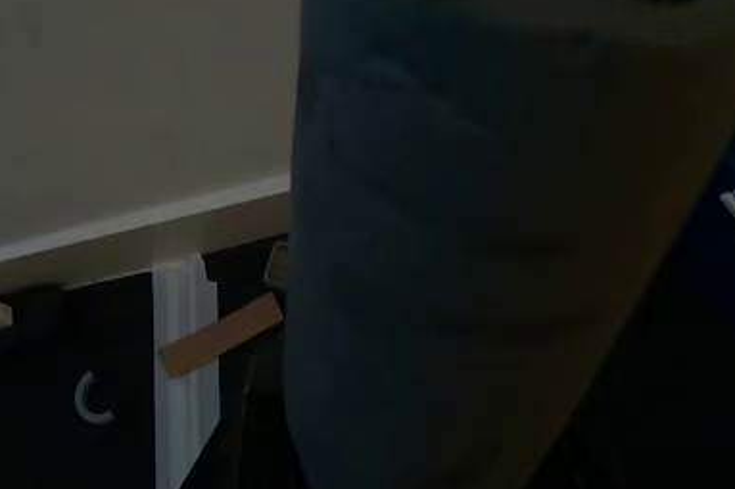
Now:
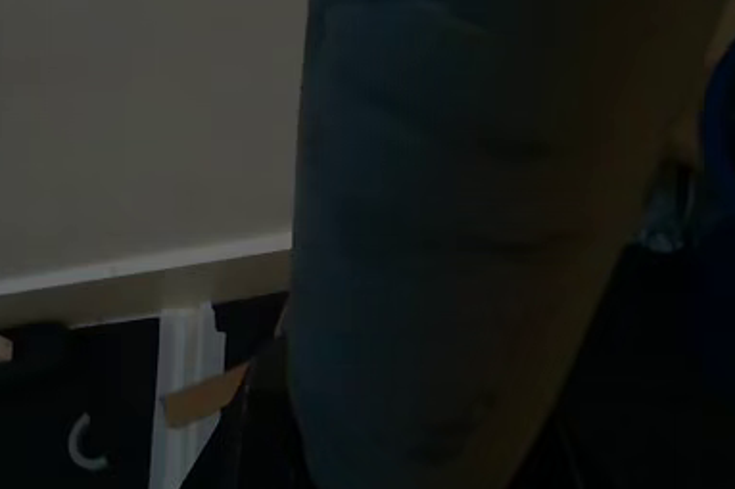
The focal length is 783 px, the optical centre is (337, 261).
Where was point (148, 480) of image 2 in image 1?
[154, 429]
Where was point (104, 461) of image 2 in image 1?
[110, 415]
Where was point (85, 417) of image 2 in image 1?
[89, 374]
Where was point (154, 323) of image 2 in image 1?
[147, 277]
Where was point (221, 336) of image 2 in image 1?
[213, 285]
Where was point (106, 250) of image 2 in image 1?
[90, 211]
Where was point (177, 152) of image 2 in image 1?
[145, 110]
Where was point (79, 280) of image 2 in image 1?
[68, 243]
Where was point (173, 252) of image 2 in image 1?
[156, 207]
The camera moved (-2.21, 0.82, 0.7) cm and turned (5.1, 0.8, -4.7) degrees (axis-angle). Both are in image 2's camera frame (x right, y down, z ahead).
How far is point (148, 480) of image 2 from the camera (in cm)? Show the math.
Same point in image 1: (154, 429)
Lens distortion: small
With the camera's turn undone = (154, 429) rotated by (-5.1, -0.8, 4.7) degrees = (122, 488)
Parallax in x = 122 - 148 = -26 px
Pixels from centre = 122 - 337 = -215 px
Depth = (focal length × move right - pixels from centre × move ahead) / parallax = (783 × (-2.21) - (-215) × 0.7) / (-26) = (-1730.43 - (-150.5)) / (-26) = -1579.93 / (-26) = 60.8 cm
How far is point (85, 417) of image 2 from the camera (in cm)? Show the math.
Same point in image 1: (89, 374)
Lens distortion: small
With the camera's turn undone = (89, 374) rotated by (-5.1, -0.8, 4.7) degrees = (61, 425)
Parallax in x = 61 - 85 = -24 px
Pixels from centre = 61 - 337 = -276 px
Depth = (focal length × move right - pixels from centre × move ahead) / parallax = (783 × (-2.21) - (-276) × 0.7) / (-24) = (-1730.43 - (-193.2)) / (-24) = -1537.23 / (-24) = 64.1 cm
